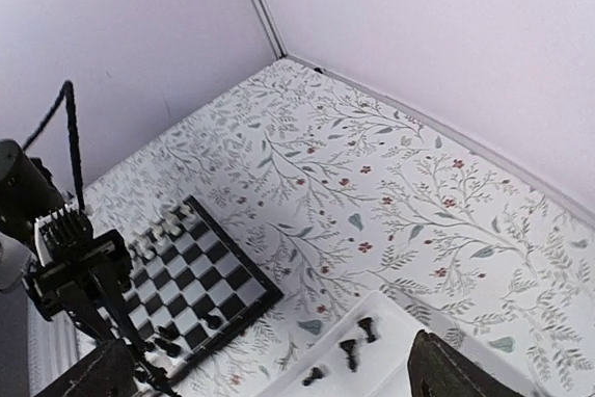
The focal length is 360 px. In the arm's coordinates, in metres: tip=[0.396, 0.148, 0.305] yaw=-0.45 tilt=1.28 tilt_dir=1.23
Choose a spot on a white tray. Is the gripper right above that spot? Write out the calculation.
White tray: at (342, 392)
Spot straight below the gripper: below the image
Gap right in the image: about -0.031 m
Gap up in the image: about 0.051 m
Image right, in the arm's axes = (cos(yaw), sin(yaw)) = (cos(-0.45), sin(-0.45)) = (0.900, -0.435)
Image up, in the arm's axes = (-sin(yaw), cos(yaw)) = (0.435, 0.900)
Move = gap right * image right + gap up * image up = -0.031 * (0.900, -0.435) + 0.051 * (0.435, 0.900) = (-0.006, 0.059) m
New position = tip + move = (0.396, 0.148) + (-0.006, 0.059) = (0.390, 0.207) m
Distance to move = sqrt((-0.006)^2 + 0.059^2) = 0.059 m
Lined up (within 0.02 m)? 0.059 >= 0.02, so no
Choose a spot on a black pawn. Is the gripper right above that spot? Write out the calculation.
Black pawn: at (317, 374)
Spot straight below the gripper: below the image
Gap right in the image: about -0.056 m
Gap up in the image: about 0.074 m
Image right, in the arm's axes = (cos(yaw), sin(yaw)) = (cos(-0.45), sin(-0.45)) = (0.900, -0.435)
Image up, in the arm's axes = (-sin(yaw), cos(yaw)) = (0.435, 0.900)
Move = gap right * image right + gap up * image up = -0.056 * (0.900, -0.435) + 0.074 * (0.435, 0.900) = (-0.018, 0.091) m
New position = tip + move = (0.396, 0.148) + (-0.018, 0.091) = (0.378, 0.239) m
Distance to move = sqrt((-0.018)^2 + 0.091^2) = 0.093 m
Lined up (within 0.02 m)? 0.093 >= 0.02, so no
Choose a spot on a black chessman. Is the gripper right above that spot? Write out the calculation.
Black chessman: at (347, 345)
Spot straight below the gripper: below the image
Gap right in the image: about -0.018 m
Gap up in the image: about 0.101 m
Image right, in the arm's axes = (cos(yaw), sin(yaw)) = (cos(-0.45), sin(-0.45)) = (0.900, -0.435)
Image up, in the arm's axes = (-sin(yaw), cos(yaw)) = (0.435, 0.900)
Move = gap right * image right + gap up * image up = -0.018 * (0.900, -0.435) + 0.101 * (0.435, 0.900) = (0.028, 0.099) m
New position = tip + move = (0.396, 0.148) + (0.028, 0.099) = (0.424, 0.247) m
Distance to move = sqrt(0.028^2 + 0.099^2) = 0.103 m
Lined up (within 0.02 m)? 0.103 >= 0.02, so no
